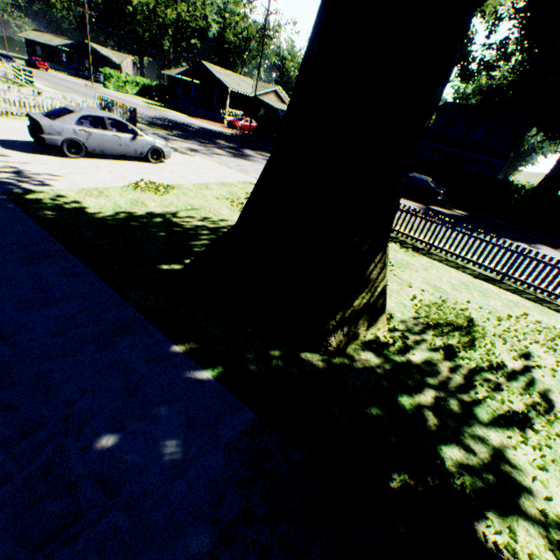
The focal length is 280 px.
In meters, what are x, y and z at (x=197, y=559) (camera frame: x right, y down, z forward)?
(-0.66, 2.23, 2.24)

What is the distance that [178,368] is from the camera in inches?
146

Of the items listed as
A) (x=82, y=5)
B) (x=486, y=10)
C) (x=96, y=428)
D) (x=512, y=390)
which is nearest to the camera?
(x=96, y=428)

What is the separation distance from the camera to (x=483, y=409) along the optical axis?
4.36 meters

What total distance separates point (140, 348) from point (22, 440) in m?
1.43

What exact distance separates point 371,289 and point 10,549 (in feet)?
15.9

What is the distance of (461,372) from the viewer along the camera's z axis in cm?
501

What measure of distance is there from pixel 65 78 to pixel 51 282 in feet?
203

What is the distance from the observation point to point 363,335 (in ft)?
17.0

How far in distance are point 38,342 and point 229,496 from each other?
3022 mm

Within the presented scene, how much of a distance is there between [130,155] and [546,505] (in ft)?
48.4

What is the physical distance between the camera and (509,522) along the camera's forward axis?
296cm

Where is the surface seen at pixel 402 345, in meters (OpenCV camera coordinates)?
(2.31, 1.23, 5.29)

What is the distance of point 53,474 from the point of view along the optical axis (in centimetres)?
248

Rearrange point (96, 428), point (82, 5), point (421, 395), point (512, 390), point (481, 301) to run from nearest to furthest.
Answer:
point (96, 428) < point (421, 395) < point (512, 390) < point (481, 301) < point (82, 5)

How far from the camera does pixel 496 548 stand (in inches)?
109

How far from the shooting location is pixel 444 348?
5.49 m

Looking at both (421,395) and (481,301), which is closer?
(421,395)

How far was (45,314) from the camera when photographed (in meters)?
3.97

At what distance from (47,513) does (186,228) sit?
243 inches

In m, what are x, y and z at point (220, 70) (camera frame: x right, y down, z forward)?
(-8.58, -29.98, 40.06)

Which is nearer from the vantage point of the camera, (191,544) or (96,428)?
(191,544)

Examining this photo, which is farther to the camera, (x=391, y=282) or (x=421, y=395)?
(x=391, y=282)
